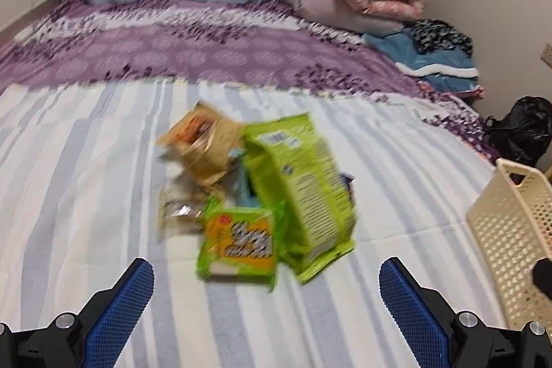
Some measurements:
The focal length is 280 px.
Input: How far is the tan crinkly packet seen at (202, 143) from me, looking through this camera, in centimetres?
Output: 28.8 centimetres
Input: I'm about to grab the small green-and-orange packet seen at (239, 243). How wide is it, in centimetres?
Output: 6.1 centimetres
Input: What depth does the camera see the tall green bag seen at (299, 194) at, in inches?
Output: 9.5 inches
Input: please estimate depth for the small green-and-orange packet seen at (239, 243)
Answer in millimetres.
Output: 235 millimetres
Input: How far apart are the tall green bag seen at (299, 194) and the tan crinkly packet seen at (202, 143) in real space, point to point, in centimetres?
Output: 11.7 centimetres
